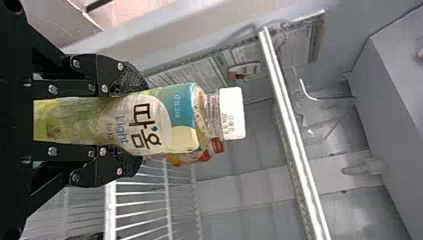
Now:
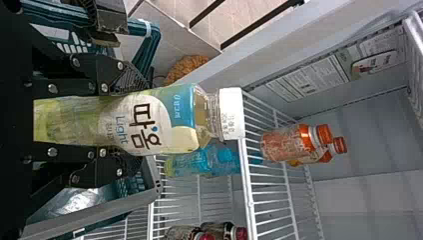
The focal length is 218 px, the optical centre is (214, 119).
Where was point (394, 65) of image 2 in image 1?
[262, 76]
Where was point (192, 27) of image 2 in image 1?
[89, 12]
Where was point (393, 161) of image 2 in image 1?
[260, 161]
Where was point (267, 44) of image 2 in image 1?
[143, 31]
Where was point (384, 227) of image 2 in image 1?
[250, 219]
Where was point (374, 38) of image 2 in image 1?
[243, 47]
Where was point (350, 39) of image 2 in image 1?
[222, 44]
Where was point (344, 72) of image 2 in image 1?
[223, 76]
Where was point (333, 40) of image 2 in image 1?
[209, 41]
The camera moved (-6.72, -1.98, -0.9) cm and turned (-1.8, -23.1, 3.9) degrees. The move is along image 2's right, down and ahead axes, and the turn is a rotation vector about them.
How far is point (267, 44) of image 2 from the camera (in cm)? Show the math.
Match in image 1: (143, 31)
Lens distortion: small
With the camera's turn undone = (143, 31) rotated by (1.8, 23.1, -3.9) degrees = (227, 30)
Disparity in x = 227 - 267 = -40 px
Pixels from centre = 227 - 214 = 13 px
Depth = (focal length * move right - pixels from centre * move ahead) / disparity = (218 * (-6.72) - 13 * (-0.9)) / (-40) = (-1464.96 - (-11.7)) / (-40) = -1453.26 / (-40) = 36.3 cm
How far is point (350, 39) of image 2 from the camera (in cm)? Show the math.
Match in image 1: (222, 44)
Lens distortion: small
With the camera's turn undone = (222, 44) rotated by (1.8, 23.1, -3.9) degrees = (311, 25)
Disparity in x = 311 - 350 = -39 px
Pixels from centre = 311 - 214 = 97 px
Depth = (focal length * move right - pixels from centre * move ahead) / disparity = (218 * (-6.72) - 97 * (-0.9)) / (-39) = (-1464.96 - (-87.3)) / (-39) = -1377.66 / (-39) = 35.3 cm
